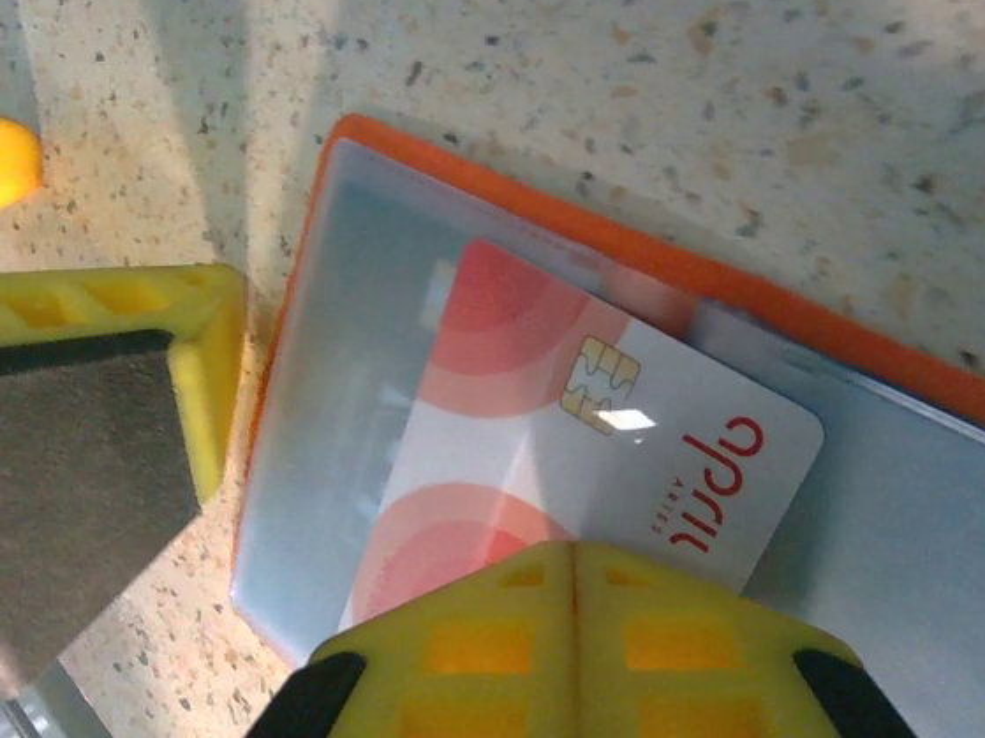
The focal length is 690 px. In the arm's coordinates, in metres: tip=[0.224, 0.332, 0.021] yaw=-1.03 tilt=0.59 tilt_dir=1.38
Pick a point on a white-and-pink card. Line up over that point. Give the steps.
White-and-pink card: at (582, 404)
Where the gripper would land: (602, 555)
Offset right in the image ≈ -0.002 m
Offset up in the image ≈ 0.022 m
Image right, in the arm's axes = (cos(yaw), sin(yaw)) = (cos(-1.03), sin(-1.03)) = (0.515, -0.857)
Image up, in the arm's axes = (-sin(yaw), cos(yaw)) = (0.857, 0.515)
Move = offset right × image right + offset up × image up = -0.002 × (0.515, -0.857) + 0.022 × (0.857, 0.515) = (0.018, 0.013) m
Target = tip + move = (0.224, 0.332) + (0.018, 0.013) = (0.242, 0.345) m
Length of the move = √(0.018² + 0.013²) = 0.022 m
Lined up before moving (within 0.02 m)? 0.022 ≥ 0.02, so no
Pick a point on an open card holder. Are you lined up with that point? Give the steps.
Open card holder: at (917, 369)
Where the gripper would land: (602, 555)
Offset right in the image ≈ 0.040 m
Offset up in the image ≈ 0.030 m
Image right, in the arm's axes = (cos(yaw), sin(yaw)) = (cos(-1.03), sin(-1.03)) = (0.515, -0.857)
Image up, in the arm's axes = (-sin(yaw), cos(yaw)) = (0.857, 0.515)
Move = offset right × image right + offset up × image up = 0.040 × (0.515, -0.857) + 0.030 × (0.857, 0.515) = (0.046, -0.019) m
Target = tip + move = (0.224, 0.332) + (0.046, -0.019) = (0.270, 0.313) m
Length of the move = √(0.046² + (-0.019)²) = 0.050 m
Lined up (within 0.02 m)? 0.050 ≥ 0.02, so no
